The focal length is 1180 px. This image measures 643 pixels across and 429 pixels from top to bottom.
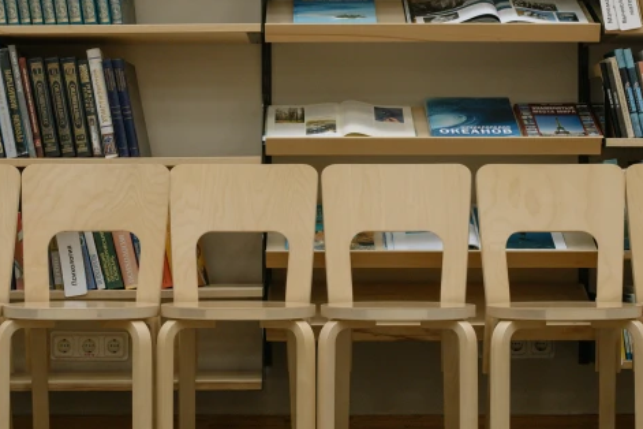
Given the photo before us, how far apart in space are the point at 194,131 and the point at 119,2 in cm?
48

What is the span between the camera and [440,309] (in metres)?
2.73

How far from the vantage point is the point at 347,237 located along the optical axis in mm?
2965

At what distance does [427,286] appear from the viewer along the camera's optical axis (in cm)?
357

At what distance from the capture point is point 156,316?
2913 millimetres

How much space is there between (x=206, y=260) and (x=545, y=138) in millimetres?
1102

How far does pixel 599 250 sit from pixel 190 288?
104 centimetres

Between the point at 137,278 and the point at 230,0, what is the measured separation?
92 cm

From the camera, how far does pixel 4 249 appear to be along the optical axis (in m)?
3.05

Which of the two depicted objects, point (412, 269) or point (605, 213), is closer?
point (605, 213)

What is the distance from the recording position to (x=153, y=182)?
121 inches

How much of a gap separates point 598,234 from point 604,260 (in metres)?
0.07

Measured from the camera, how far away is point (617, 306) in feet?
9.42

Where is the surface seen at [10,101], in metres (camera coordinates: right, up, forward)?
(-0.89, 0.32, 3.37)

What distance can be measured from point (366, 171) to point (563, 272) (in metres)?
0.97

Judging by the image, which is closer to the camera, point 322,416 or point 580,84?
point 322,416

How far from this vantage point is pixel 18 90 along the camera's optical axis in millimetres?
3368

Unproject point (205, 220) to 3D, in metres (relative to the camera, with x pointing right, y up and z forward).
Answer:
(-0.30, -0.02, 3.03)

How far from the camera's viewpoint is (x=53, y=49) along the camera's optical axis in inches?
143

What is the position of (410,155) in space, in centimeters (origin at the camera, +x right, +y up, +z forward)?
(26, 18, 351)

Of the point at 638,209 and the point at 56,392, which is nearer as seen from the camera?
the point at 638,209
